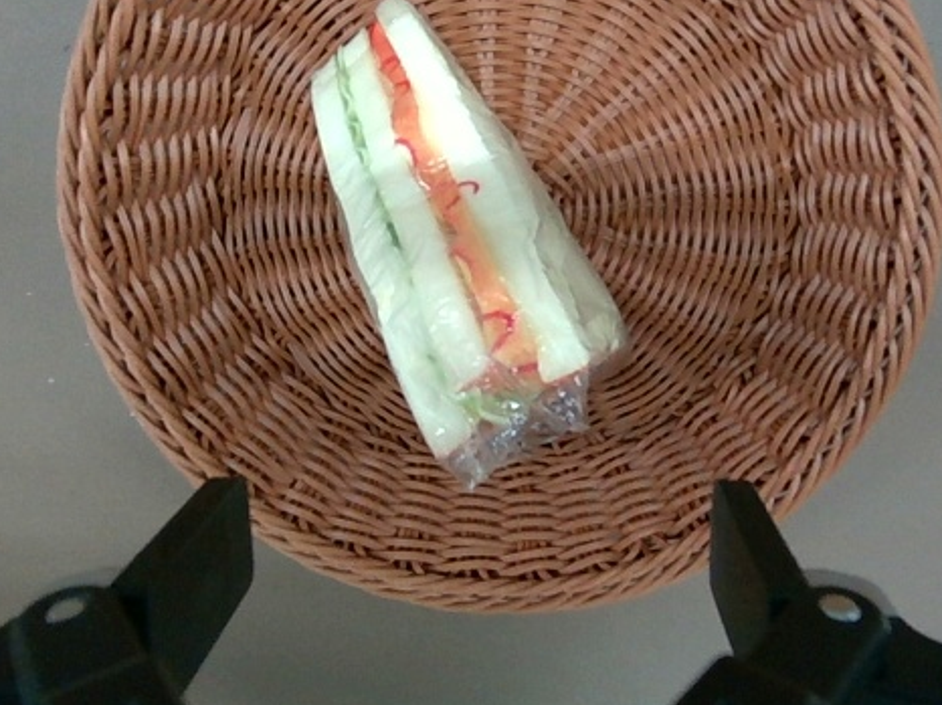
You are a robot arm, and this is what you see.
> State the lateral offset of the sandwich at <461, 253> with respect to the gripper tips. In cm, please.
1.0 centimeters to the left
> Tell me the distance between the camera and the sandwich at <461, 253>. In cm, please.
20.8 centimeters
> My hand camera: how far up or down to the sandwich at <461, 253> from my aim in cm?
4.1 centimeters up
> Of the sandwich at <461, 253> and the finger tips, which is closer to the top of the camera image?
the sandwich at <461, 253>
